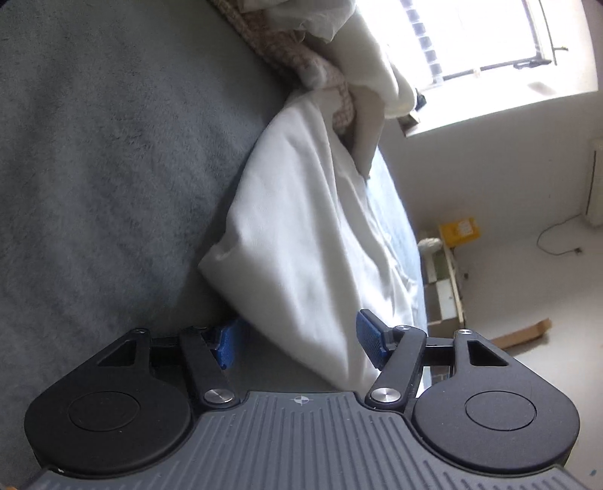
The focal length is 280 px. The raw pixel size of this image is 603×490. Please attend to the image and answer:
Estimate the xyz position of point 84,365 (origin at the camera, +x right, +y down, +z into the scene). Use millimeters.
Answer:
(-64, 34, 59)

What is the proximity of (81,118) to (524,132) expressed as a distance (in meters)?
2.116

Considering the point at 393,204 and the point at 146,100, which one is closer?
the point at 146,100

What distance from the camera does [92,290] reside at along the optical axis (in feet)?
0.259

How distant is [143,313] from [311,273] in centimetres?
8.6

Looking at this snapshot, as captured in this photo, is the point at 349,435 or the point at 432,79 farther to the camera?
the point at 432,79

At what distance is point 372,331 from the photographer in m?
0.109

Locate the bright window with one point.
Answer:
(490,45)

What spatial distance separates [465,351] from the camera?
7.4 centimetres

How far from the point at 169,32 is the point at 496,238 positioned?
245.9cm

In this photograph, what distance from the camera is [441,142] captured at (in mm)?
1531

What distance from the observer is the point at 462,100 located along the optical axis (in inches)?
62.35

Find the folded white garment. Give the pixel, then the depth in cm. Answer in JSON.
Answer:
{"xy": [302, 234], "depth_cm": 15.7}

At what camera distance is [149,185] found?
0.111 m

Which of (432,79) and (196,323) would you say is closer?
(196,323)

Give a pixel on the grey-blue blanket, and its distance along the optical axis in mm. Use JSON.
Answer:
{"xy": [106, 158], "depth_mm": 92}

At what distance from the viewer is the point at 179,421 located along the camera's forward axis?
0.049m

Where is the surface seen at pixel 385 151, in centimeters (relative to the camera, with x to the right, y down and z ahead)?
(51.2, -60.0, 163.8)

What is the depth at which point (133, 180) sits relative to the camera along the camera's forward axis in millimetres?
104

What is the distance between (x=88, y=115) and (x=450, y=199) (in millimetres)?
2048
